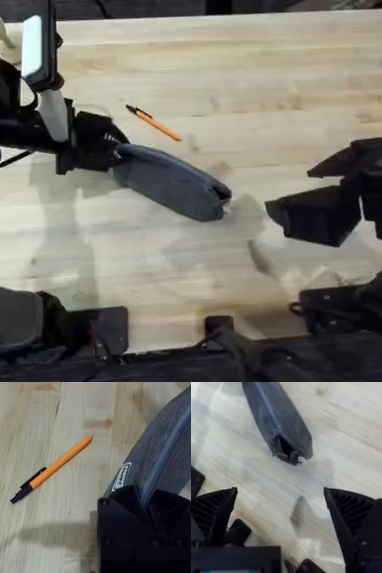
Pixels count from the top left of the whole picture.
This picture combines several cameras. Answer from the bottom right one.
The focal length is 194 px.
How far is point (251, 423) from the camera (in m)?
0.446
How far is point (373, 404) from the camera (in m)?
0.360
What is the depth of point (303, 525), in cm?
39.0
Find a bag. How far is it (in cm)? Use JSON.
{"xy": [278, 419], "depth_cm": 33.1}
